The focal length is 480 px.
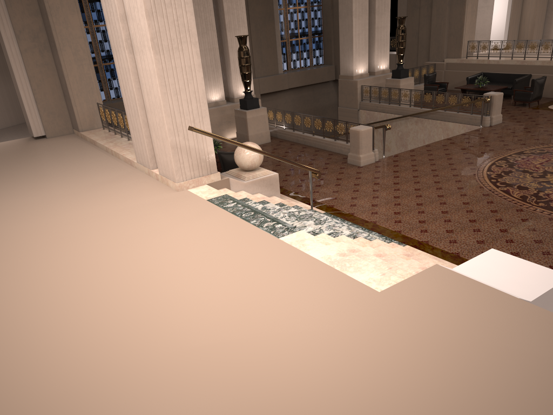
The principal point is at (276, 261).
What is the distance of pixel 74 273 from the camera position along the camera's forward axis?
5.04 m

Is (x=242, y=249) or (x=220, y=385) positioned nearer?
(x=220, y=385)

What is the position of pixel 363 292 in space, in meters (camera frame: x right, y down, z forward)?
(0.77, 0.27, 4.22)

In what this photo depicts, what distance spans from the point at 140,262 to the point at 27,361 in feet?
5.49

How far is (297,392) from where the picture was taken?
3.18 metres

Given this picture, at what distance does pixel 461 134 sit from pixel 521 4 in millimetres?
12225

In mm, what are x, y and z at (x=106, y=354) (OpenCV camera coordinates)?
(-1330, 725, 3727)

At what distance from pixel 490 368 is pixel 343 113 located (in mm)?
15380

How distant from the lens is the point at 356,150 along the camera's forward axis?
10.7 meters

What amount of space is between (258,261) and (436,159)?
732cm

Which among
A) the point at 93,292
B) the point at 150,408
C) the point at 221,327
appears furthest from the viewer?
the point at 93,292

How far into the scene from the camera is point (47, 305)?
4492mm

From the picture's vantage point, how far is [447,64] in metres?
18.5

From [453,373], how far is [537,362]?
58cm

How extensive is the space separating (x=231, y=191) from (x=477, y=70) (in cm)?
1430

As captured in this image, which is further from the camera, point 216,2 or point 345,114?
point 345,114

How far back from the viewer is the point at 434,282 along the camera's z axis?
426 cm

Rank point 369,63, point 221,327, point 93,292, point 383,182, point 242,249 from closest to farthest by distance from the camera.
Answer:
1. point 221,327
2. point 93,292
3. point 242,249
4. point 383,182
5. point 369,63

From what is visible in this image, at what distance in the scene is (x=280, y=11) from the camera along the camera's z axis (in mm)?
22040

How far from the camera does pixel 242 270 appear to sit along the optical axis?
15.7 ft

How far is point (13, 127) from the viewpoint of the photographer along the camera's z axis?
17.3 m

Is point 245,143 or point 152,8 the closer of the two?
point 152,8

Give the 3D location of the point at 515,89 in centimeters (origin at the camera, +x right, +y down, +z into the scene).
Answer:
(743, -536, 1478)
